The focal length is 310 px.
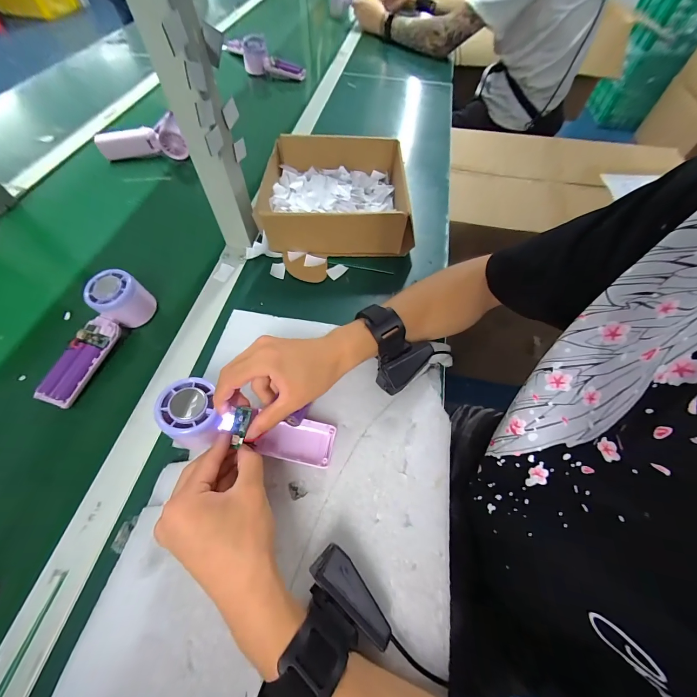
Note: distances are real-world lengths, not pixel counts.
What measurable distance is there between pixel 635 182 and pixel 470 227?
0.430 m

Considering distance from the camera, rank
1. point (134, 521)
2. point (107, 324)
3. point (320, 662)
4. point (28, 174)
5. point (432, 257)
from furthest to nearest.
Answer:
point (28, 174) → point (432, 257) → point (107, 324) → point (134, 521) → point (320, 662)

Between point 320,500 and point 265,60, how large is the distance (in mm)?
1031

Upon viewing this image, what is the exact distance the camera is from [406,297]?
347 millimetres

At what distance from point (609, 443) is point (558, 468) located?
0.171 feet

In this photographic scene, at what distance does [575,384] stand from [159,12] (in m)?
0.458

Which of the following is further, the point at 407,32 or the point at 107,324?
the point at 407,32

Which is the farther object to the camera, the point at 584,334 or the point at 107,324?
the point at 107,324

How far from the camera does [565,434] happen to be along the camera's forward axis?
0.260 metres

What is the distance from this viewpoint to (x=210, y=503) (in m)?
0.218

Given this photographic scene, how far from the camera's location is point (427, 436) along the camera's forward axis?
319 millimetres

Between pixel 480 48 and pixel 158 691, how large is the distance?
1432 mm

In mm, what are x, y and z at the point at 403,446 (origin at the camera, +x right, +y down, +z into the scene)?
(56, 101, 315)

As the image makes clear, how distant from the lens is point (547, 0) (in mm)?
797

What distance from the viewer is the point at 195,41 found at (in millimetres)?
289

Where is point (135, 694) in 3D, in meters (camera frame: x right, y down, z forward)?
(-0.154, 0.249, 0.221)

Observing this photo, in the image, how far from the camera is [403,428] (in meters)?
0.325

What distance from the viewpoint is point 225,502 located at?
0.222m

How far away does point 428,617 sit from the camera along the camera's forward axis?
24.8 cm

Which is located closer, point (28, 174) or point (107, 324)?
point (107, 324)

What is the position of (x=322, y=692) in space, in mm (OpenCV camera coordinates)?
(-15, 200, 178)

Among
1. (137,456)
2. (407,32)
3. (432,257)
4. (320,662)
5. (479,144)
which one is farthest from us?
(407,32)

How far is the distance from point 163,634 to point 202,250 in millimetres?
680
